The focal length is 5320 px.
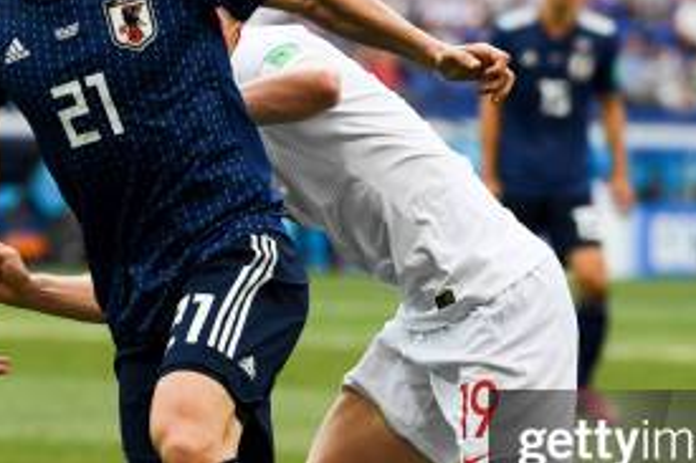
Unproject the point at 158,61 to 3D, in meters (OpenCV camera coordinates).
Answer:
(-0.42, -0.37, 11.65)

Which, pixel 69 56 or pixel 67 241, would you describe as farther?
pixel 67 241

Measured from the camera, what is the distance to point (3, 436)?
1128 inches

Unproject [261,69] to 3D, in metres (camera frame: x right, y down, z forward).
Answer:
(-0.20, -0.37, 12.31)

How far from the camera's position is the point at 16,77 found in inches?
463

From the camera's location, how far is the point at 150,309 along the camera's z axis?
38.9ft

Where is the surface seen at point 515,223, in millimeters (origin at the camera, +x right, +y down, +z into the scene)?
(404, -18, 12876)

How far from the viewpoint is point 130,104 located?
11613 millimetres

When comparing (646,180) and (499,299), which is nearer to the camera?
(499,299)

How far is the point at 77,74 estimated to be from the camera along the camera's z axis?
1161 cm

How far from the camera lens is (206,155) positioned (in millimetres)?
11682

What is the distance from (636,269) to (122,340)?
5442 centimetres

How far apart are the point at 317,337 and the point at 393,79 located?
20815mm

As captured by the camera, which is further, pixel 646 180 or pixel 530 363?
pixel 646 180

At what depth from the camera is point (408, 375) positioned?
1261 cm

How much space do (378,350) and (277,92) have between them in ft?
3.40

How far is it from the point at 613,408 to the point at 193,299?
43.4 inches

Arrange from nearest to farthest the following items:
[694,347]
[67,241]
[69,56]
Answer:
1. [69,56]
2. [694,347]
3. [67,241]

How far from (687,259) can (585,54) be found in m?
37.8

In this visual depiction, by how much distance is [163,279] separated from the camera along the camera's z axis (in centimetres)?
1174

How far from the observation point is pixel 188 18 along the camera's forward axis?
11.8m

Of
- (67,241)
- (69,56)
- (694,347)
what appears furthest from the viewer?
(67,241)

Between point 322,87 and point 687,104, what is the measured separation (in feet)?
192
